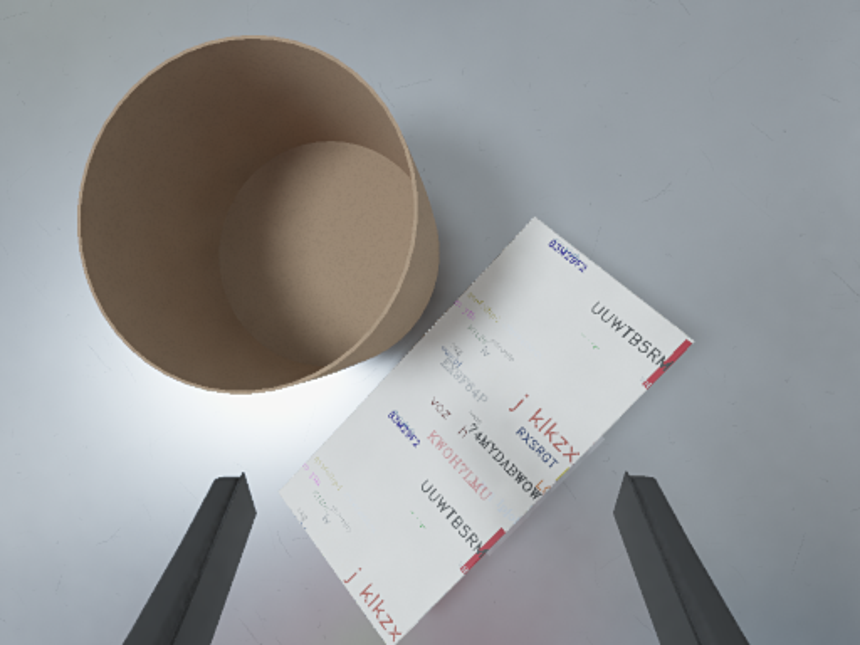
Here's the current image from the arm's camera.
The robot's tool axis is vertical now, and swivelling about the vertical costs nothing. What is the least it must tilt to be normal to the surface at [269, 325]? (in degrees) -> 0
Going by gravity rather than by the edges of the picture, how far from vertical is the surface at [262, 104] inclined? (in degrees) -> 2
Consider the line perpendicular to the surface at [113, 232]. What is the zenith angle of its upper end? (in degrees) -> 90
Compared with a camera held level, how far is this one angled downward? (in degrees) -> 83
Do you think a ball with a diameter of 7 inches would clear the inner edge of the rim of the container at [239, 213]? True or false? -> False.
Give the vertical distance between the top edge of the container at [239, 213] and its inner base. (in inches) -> 3
